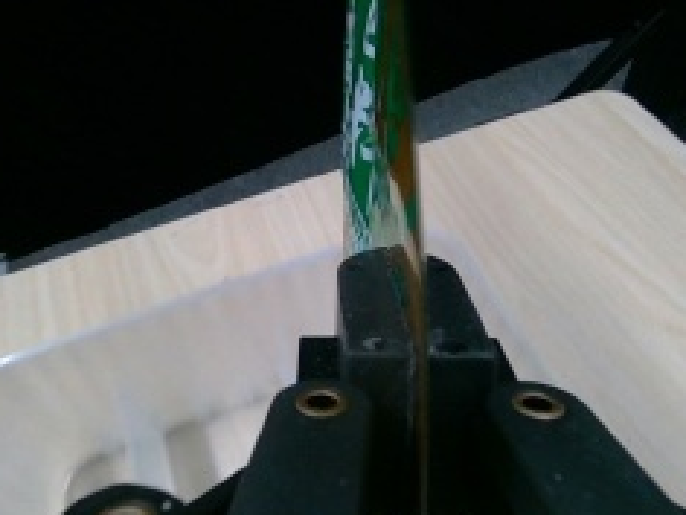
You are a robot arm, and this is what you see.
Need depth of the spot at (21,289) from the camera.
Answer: 16.3 in
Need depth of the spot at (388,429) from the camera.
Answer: 3.1 in
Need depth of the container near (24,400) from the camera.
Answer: 11.2 in
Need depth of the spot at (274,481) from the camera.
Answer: 2.3 in
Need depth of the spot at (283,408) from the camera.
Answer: 2.8 in
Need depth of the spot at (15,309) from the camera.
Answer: 15.9 in
